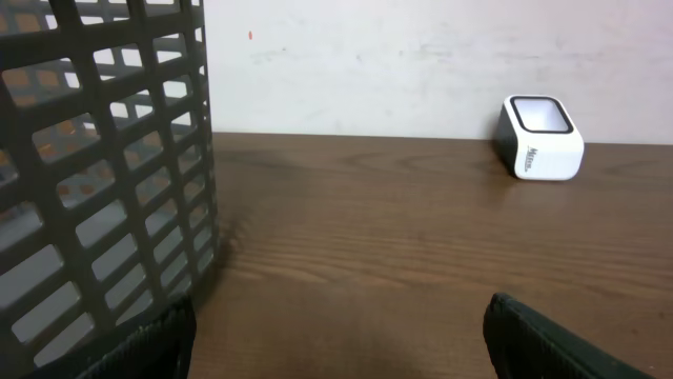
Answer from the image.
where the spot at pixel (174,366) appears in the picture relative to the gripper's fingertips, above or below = below
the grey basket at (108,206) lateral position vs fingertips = left: 11.4 centimetres
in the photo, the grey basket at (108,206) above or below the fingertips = above
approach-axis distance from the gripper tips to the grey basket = 7.7 centimetres
